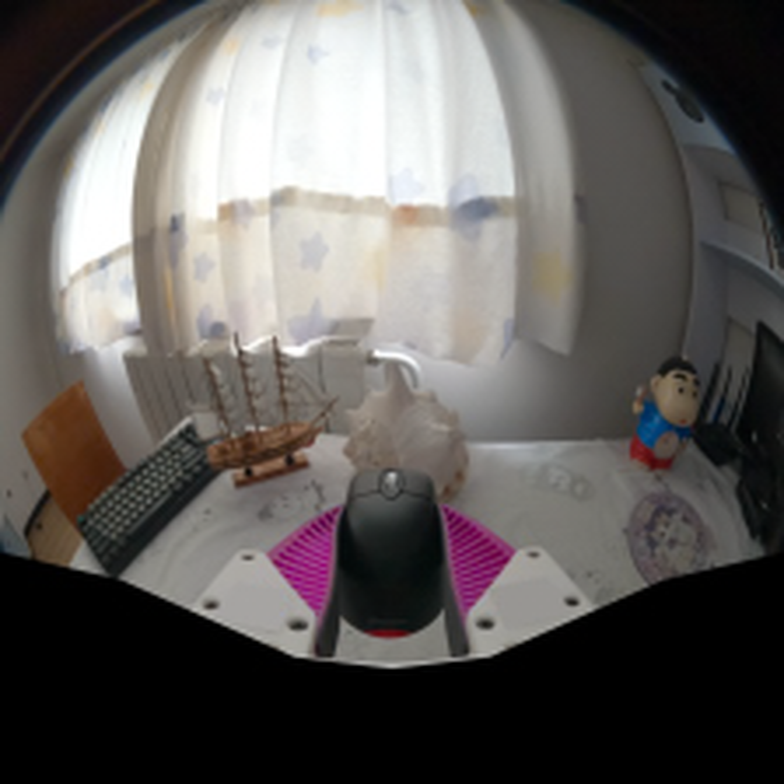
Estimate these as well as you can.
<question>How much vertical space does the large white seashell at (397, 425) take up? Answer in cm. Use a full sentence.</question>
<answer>In this pose, the height of the large white seashell at (397, 425) is 14.9cm.</answer>
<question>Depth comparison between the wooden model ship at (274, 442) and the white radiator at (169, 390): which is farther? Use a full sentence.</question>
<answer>Out of the wooden model ship at (274, 442) and the white radiator at (169, 390), the one further from the camera is the white radiator.</answer>
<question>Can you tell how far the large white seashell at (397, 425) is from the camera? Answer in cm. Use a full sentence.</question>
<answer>The large white seashell at (397, 425) sits 39.2cm from the camera.</answer>
